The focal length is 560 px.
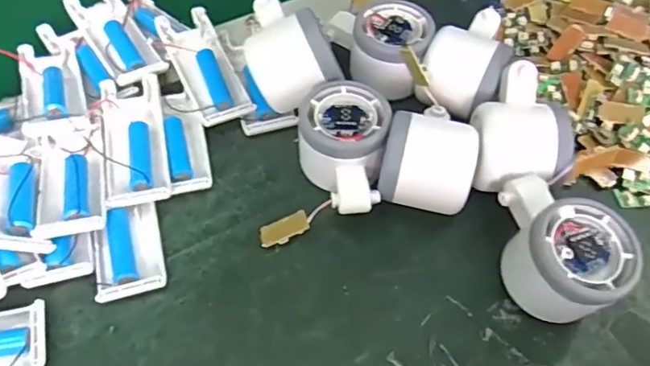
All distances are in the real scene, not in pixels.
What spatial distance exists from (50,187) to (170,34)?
0.145 metres

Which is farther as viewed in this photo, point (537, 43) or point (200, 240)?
point (537, 43)

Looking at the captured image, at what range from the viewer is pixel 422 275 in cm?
34.4

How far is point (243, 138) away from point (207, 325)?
140 millimetres

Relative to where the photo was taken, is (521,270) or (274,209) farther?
(274,209)

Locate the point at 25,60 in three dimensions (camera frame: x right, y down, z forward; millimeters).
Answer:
(-219, -90, 407)

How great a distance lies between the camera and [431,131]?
0.341 metres

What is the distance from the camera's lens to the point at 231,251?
0.352 metres

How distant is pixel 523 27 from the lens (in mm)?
465

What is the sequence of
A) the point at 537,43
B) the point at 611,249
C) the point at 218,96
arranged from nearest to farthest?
the point at 611,249
the point at 218,96
the point at 537,43

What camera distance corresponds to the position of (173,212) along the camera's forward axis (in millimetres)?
368

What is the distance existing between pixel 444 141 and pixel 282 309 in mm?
141

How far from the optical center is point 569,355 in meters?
0.316

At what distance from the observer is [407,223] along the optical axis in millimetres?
364

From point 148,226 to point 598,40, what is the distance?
1.214 ft

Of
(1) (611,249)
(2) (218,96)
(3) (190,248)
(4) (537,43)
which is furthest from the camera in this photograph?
(4) (537,43)

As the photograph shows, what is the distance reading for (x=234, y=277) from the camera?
34.3 cm

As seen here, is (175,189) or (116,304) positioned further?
(175,189)

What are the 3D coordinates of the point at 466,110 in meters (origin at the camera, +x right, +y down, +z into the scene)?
(0.098, -0.050, 0.383)

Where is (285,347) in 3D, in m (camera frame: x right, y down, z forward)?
(-0.023, 0.094, 0.318)

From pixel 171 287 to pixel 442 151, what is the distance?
184 millimetres

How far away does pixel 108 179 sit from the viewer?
35.8 cm

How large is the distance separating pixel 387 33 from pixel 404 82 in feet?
0.126
